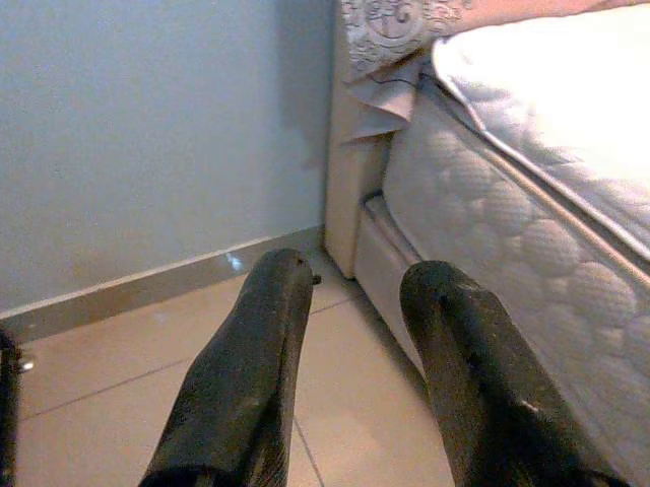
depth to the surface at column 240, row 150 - 31 inches
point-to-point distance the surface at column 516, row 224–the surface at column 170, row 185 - 23 inches
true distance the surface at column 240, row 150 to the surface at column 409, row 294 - 29 inches
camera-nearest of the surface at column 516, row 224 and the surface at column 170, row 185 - The surface at column 516, row 224
